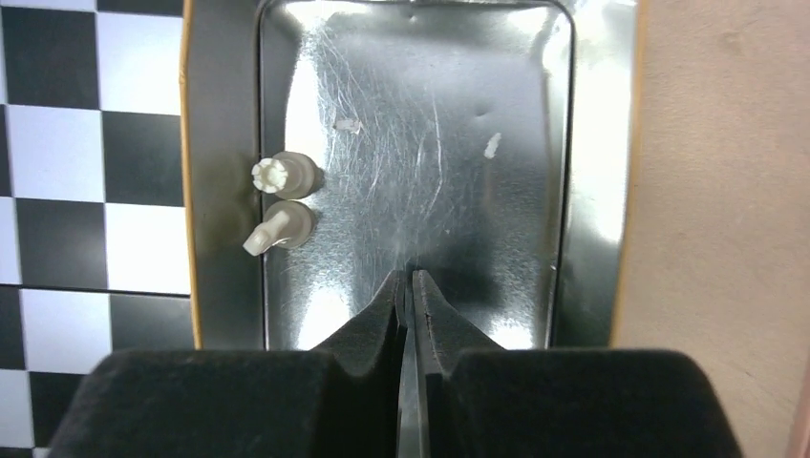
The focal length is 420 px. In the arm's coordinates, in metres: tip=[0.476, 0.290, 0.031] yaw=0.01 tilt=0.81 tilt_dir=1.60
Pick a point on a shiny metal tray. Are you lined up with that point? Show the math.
Shiny metal tray: pixel (423, 93)
Going straight down, the gripper lands at: (409, 272)
Gap right in the picture ~ 0.006 m
Gap up in the picture ~ 0.067 m
Picture right, in the arm's axes = (cos(yaw), sin(yaw)) = (cos(0.01), sin(0.01)) = (1.000, 0.010)
Picture up, in the arm's axes = (-sin(yaw), cos(yaw)) = (-0.010, 1.000)
Move = gap right * picture right + gap up * picture up = 0.006 * (1.000, 0.010) + 0.067 * (-0.010, 1.000) = (0.005, 0.067) m
New position = tip + move = (0.476, 0.290) + (0.005, 0.067) = (0.481, 0.357) m
Length of the move = sqrt(0.005**2 + 0.067**2) = 0.067 m
Lined up (within 0.02 m)? 0.067 >= 0.02, so no
